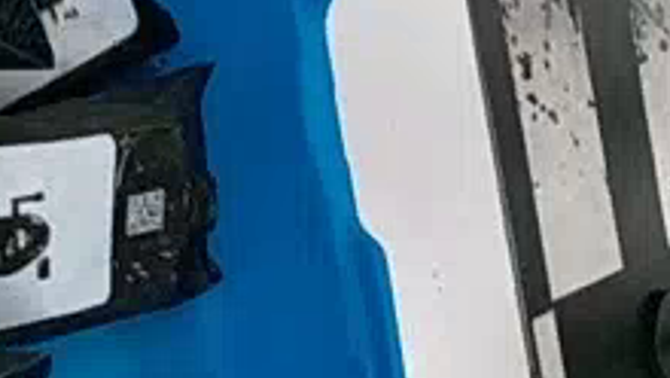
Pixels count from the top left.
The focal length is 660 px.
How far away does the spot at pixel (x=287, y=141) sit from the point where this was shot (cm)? 22.6 cm
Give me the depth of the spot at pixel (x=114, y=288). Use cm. 19.2 cm
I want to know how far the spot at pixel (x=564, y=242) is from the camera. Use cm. 188.1 cm
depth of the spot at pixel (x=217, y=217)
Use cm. 24.6 cm
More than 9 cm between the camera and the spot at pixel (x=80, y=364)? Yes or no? Yes
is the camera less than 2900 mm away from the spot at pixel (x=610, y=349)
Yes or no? Yes
